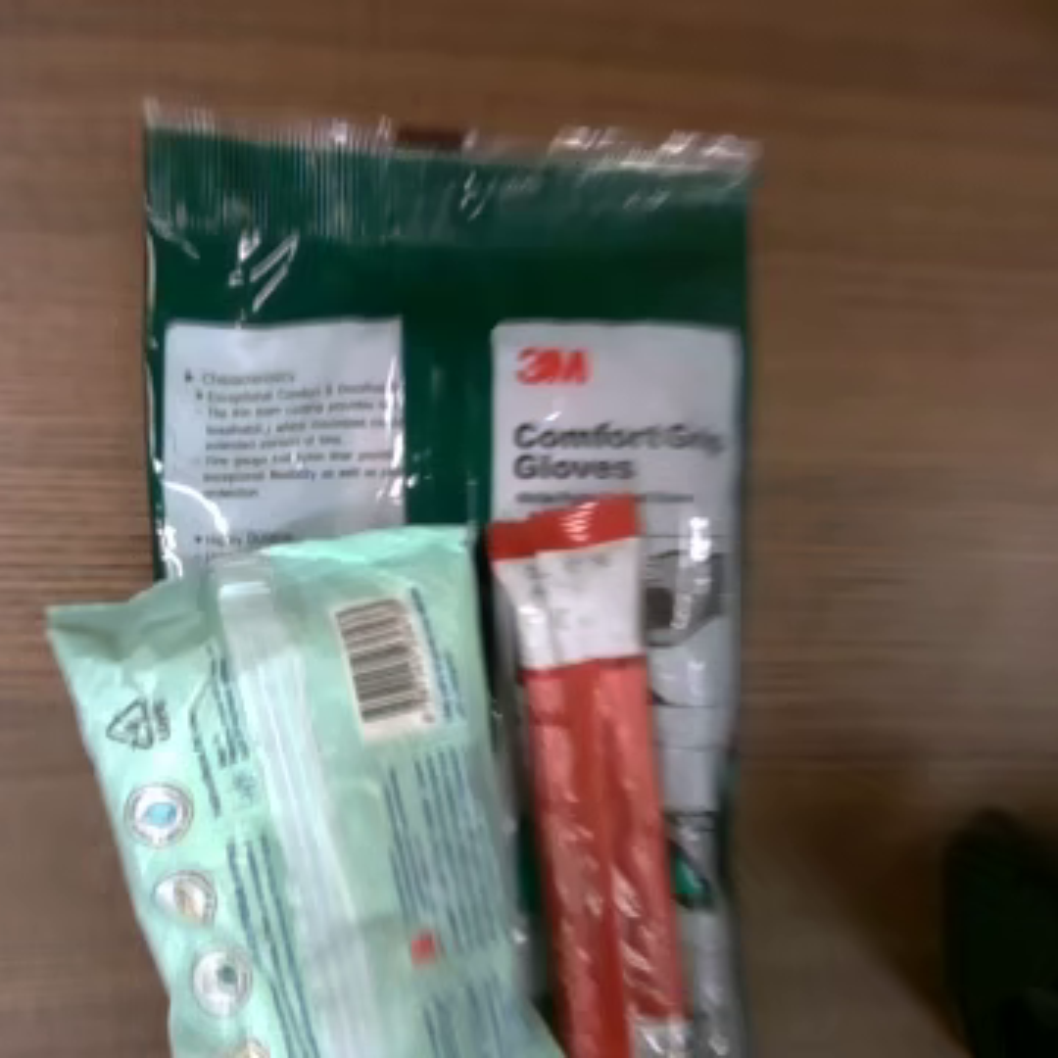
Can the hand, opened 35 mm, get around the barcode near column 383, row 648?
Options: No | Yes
Yes
